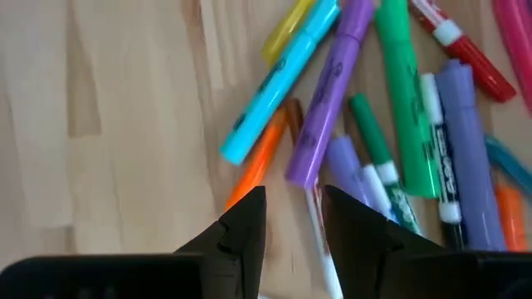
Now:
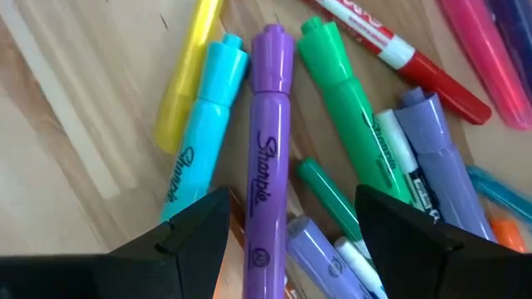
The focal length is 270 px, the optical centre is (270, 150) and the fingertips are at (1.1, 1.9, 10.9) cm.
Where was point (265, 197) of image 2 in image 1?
[325, 100]
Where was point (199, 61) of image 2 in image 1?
[306, 9]
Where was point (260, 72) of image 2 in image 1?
[344, 21]
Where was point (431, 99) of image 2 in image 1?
[465, 68]
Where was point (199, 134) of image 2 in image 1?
[292, 54]
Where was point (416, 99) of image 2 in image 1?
[452, 65]
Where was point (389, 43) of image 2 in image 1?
[443, 23]
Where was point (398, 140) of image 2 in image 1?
[432, 96]
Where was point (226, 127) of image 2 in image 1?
[310, 55]
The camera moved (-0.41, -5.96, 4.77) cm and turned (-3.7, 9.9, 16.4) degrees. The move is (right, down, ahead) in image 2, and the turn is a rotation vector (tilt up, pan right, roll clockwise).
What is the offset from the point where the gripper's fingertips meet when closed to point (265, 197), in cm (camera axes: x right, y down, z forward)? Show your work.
In image 1: (325, 100)
Lens distortion: small
Corrected for the turn = (325, 100) rotated by (3.7, -9.9, -16.4) degrees = (260, 76)
Shift in y = 76 − 197 = -121 px
Pixels from centre = 76 − 150 = -74 px
Depth = (focal length × move down − pixels from centre × move ahead) / shift = (270 × (-5.96) − (-74) × 4.77) / (-121) = (-1609.2 − (-352.98)) / (-121) = -1256.22 / (-121) = 10.4 cm
Right of the camera = (x − centre x) × depth / focal length = (265 − 270) × 10.4 / 270 = -0.2 cm
Down from the camera = (y − centre y) × depth / focal length = (197 − 150) × 10.4 / 270 = 1.8 cm
From the fingertips = (right, down, depth) − fingertips = (-0.2, 1.8, 10.4) − (1.1, 1.9, 10.9) = (-1.3, -0.1, -0.5) cm
Is that point where the fingertips would close? yes
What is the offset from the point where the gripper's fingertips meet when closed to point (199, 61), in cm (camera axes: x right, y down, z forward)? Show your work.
In image 1: (306, 9)
Lens distortion: small
Corrected for the turn = (306, 9) rotated by (3.7, -9.9, -16.4) degrees = (215, -12)
Shift in y = -12 − 61 = -73 px
Pixels from centre = -12 − 150 = -162 px
Depth = (focal length × move down − pixels from centre × move ahead) / shift = (270 × (-5.96) − (-162) × 4.77) / (-73) = (-1609.2 − (-772.74)) / (-73) = -836.46 / (-73) = 11.5 cm
Right of the camera = (x − centre x) × depth / focal length = (199 − 270) × 11.5 / 270 = -3.0 cm
Down from the camera = (y − centre y) × depth / focal length = (61 − 150) × 11.5 / 270 = -3.8 cm
From the fingertips = (right, down, depth) − fingertips = (-3.0, -3.8, 11.5) − (1.1, 1.9, 10.9) = (-4.1, -5.7, 0.6) cm
Is that point where the fingertips would close? no
